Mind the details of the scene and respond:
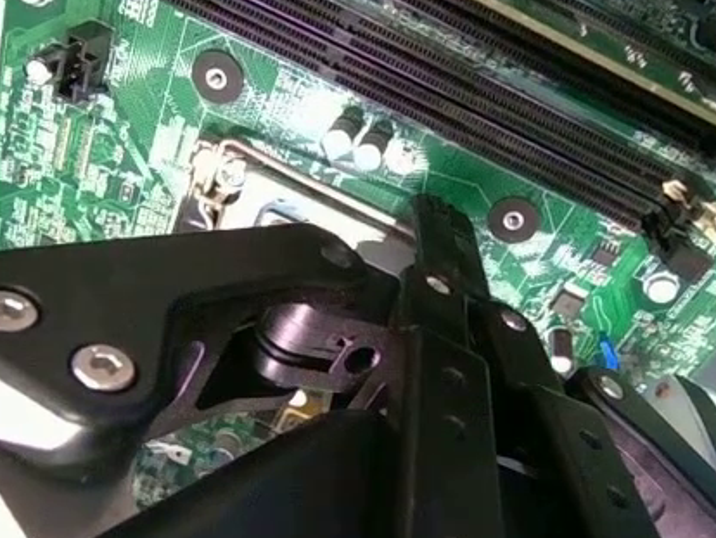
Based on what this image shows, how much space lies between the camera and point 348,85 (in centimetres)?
14.5

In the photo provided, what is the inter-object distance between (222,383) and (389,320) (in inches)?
1.15

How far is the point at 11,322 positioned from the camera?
2.80 inches

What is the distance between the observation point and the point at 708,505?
0.323 ft

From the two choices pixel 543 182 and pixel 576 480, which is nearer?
pixel 576 480

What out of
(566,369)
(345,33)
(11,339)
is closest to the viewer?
(11,339)

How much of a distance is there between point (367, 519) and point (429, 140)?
0.328 ft

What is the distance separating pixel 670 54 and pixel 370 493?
4.03 inches

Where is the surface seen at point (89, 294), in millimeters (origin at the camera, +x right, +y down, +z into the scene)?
(-31, 3, 80)

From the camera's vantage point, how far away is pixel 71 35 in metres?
0.147

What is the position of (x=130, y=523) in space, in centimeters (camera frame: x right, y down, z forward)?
(-2.1, 2.3, 6.3)

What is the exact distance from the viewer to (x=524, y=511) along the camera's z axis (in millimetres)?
84

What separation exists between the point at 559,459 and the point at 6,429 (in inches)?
2.55

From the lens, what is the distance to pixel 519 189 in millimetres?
156

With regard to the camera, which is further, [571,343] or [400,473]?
[571,343]

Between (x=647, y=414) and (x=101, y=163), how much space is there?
13.7cm

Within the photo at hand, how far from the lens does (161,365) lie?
0.075 m

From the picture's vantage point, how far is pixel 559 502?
84 millimetres

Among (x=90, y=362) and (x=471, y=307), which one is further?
(x=471, y=307)

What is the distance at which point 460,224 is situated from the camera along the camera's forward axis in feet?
0.494

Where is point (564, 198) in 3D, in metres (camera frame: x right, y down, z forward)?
(0.047, -0.016, 0.153)

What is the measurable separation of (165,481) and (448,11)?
175mm

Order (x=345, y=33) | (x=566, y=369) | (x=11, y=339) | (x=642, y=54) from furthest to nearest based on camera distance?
(x=566, y=369) → (x=345, y=33) → (x=642, y=54) → (x=11, y=339)
